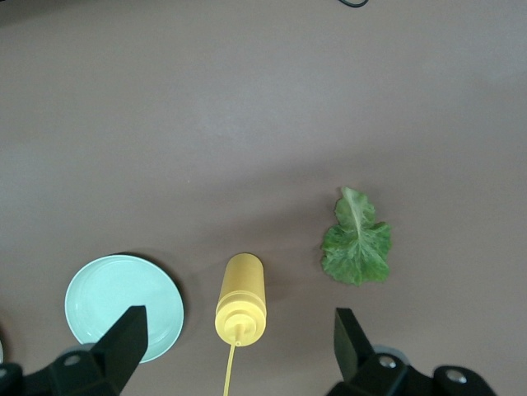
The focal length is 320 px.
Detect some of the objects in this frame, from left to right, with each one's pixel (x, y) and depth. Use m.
light blue plate: [103, 289]; 0.544 m
yellow squeeze bottle: [241, 310]; 0.380 m
green lettuce leaf: [356, 249]; 0.520 m

